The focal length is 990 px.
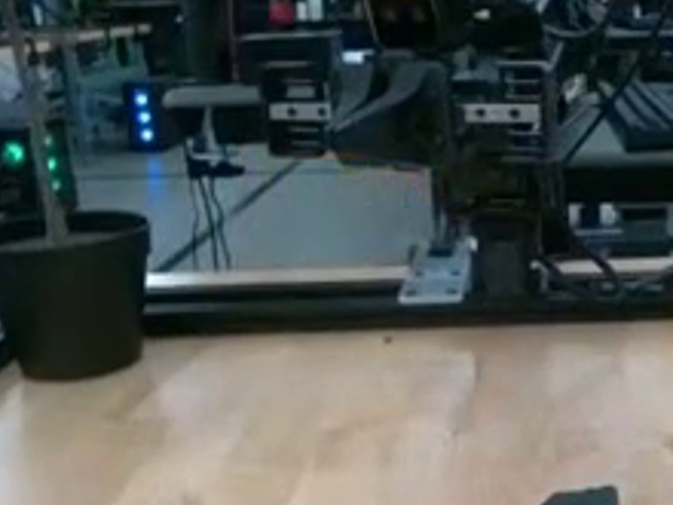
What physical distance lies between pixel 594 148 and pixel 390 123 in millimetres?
599

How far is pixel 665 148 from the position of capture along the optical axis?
1.075 meters

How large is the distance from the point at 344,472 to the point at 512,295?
0.273m

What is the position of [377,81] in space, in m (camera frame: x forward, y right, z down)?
(0.583, 0.026, -0.097)

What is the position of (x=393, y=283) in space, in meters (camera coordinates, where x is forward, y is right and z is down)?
(0.840, 0.050, 0.026)

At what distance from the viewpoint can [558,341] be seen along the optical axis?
2.345ft

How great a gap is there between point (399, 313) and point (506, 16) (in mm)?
243

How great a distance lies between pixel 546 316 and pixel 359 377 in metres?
0.166

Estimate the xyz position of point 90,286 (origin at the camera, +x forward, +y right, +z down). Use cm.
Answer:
(72.2, -15.9, 2.4)

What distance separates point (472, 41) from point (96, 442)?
0.341 metres

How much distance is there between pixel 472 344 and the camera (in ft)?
2.381

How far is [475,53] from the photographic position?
0.646 m

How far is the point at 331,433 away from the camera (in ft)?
1.980

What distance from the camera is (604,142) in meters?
1.121

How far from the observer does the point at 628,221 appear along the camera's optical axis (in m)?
1.126

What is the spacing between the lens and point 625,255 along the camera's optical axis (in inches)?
35.28

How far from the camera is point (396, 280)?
84.8 centimetres
